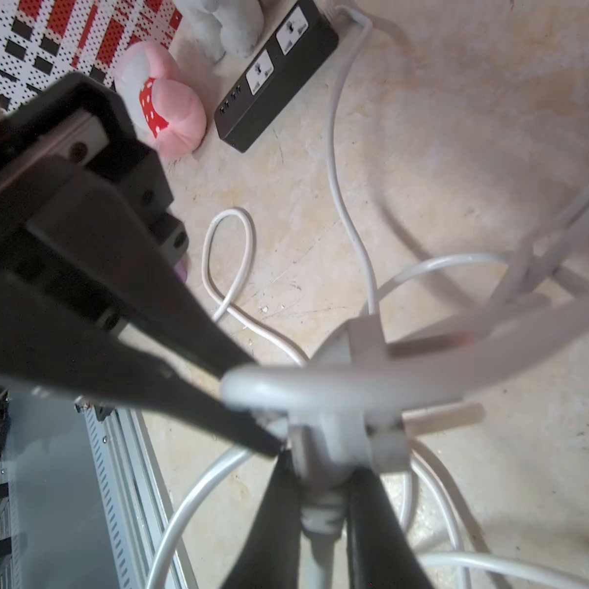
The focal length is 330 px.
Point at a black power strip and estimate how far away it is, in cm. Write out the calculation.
Location: (302, 41)
Edges: (254, 58), (295, 94)
Span in pixels = sqrt((295 - 254)^2 + (94 - 58)^2) = 55 px
Actual span: about 5.7 cm
Distance from the camera = focal length * actual span / span in pixels = 330 * 5.7 / 55 = 34.2 cm
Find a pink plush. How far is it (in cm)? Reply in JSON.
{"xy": [165, 107], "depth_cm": 39.9}
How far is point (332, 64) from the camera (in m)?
0.337
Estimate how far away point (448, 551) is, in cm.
19.5
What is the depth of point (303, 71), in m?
0.338
